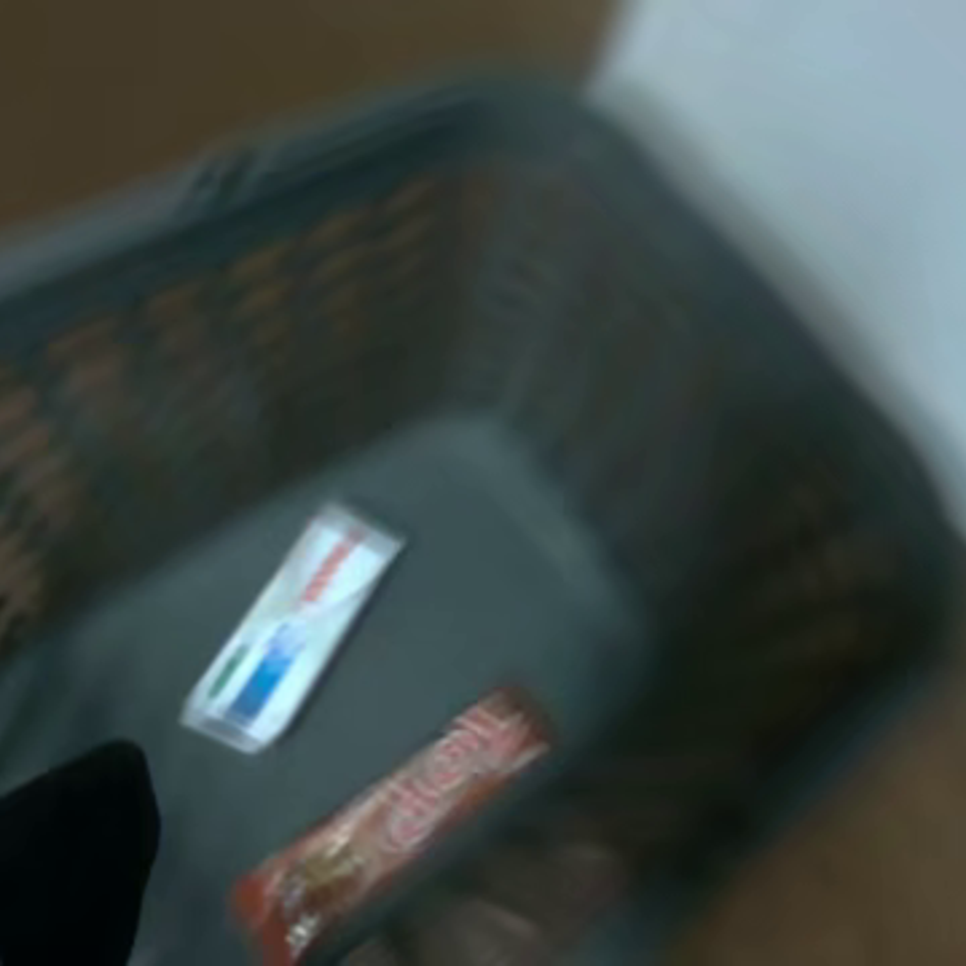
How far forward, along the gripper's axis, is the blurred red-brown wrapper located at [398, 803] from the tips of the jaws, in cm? About 26.2 cm, forward only.
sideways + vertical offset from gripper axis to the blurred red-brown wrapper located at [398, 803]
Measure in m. It's 0.089 m to the left and 0.276 m down in the gripper's frame.
